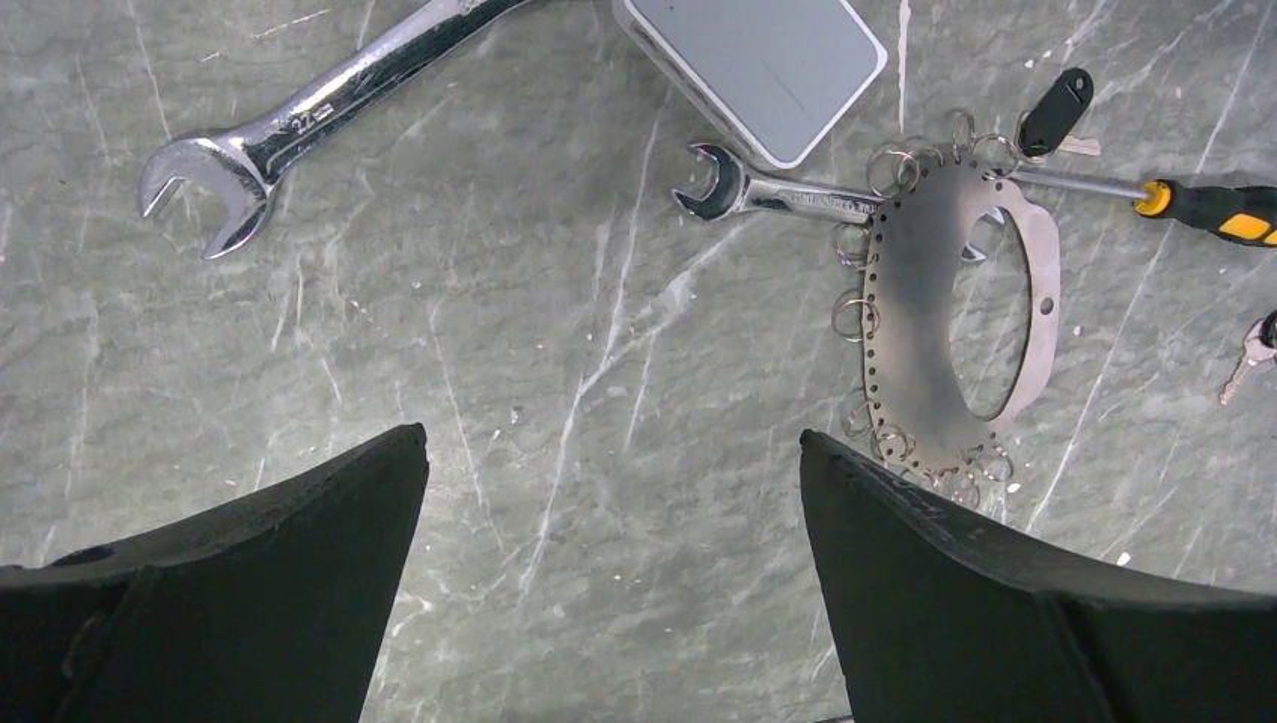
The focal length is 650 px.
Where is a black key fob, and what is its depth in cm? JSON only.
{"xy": [1048, 124], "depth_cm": 32.2}
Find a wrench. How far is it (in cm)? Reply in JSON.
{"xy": [232, 158], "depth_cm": 25.0}
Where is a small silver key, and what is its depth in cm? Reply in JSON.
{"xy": [1261, 353], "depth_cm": 38.9}
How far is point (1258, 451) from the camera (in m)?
0.408
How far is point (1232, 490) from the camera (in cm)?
41.1
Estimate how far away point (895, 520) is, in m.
0.094
